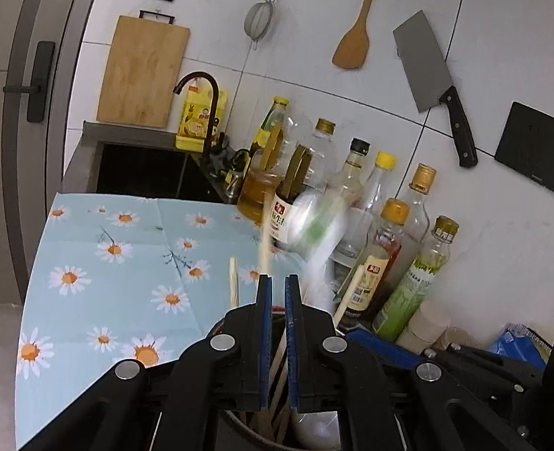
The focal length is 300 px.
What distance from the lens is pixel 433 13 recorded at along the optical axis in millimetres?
384

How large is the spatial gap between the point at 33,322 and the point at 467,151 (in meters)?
0.596

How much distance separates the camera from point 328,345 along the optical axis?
80 millimetres

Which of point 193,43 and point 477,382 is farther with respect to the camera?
point 193,43

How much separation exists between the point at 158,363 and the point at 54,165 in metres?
0.959

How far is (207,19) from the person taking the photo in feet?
2.803

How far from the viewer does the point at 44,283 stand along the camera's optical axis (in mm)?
306

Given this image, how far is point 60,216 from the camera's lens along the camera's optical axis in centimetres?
44.1

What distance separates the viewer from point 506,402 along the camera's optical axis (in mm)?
105

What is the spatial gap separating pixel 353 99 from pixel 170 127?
69.6 cm

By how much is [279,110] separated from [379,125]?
0.284m

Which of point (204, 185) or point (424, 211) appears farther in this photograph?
point (204, 185)

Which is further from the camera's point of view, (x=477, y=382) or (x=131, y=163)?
(x=131, y=163)

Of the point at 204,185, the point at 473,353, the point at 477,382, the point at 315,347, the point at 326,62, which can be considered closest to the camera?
the point at 315,347

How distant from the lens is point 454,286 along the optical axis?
15.25 inches

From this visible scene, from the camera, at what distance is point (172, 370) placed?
76 mm

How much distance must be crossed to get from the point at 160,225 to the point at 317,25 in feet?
2.026

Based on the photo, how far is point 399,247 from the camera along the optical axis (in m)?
0.408

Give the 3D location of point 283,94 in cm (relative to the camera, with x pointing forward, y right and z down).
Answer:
(77.9, 1.8, -35.6)

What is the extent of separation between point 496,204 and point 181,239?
50.4 cm

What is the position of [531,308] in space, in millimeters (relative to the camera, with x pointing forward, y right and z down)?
(281, 329, 114)

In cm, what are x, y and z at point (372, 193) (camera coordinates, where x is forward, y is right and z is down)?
(46.7, 15.2, -5.0)

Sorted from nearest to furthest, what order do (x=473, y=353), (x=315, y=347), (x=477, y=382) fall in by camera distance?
(x=315, y=347) < (x=477, y=382) < (x=473, y=353)
